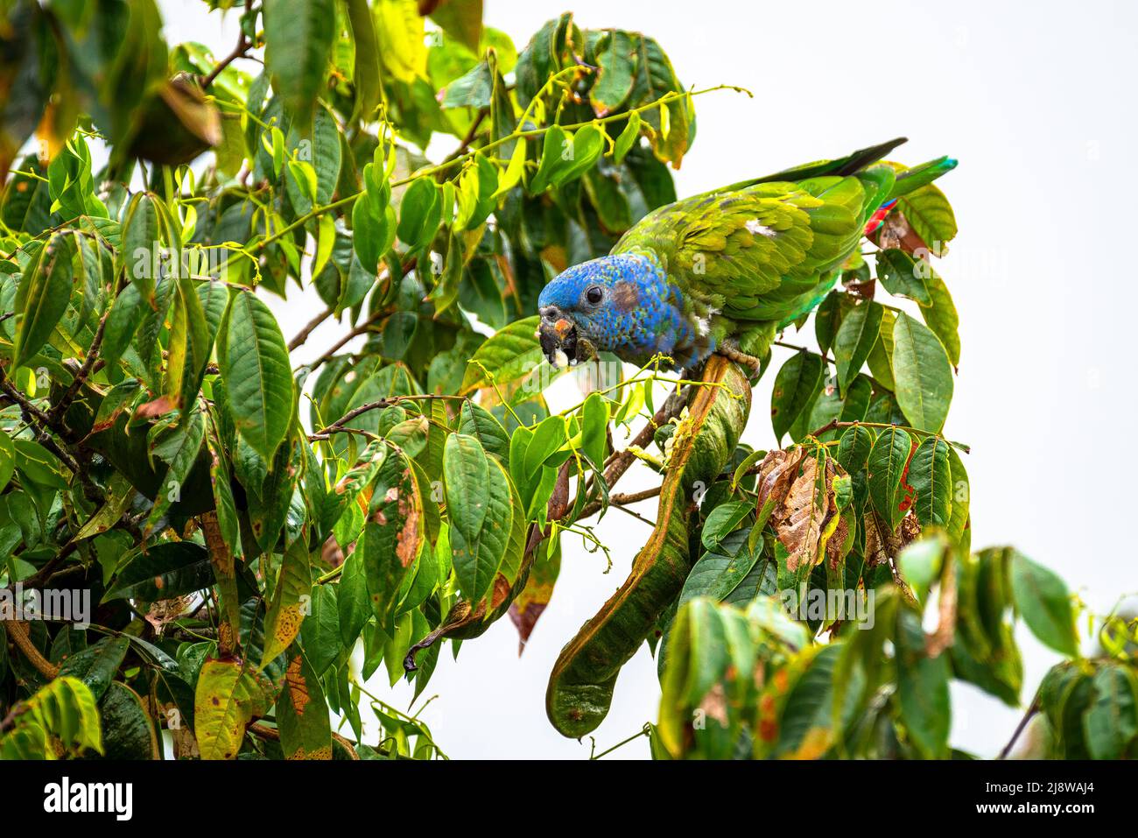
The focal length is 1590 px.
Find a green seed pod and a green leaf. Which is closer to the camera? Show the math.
Green seed pod: pixel (655, 560), depth ≈ 84.1 cm
Green leaf: pixel (390, 535), depth ≈ 73.9 cm
Depths: 73.9 < 84.1
Closer: green leaf
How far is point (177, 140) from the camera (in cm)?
60.2
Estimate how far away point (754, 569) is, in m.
0.86
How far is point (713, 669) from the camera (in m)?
0.60
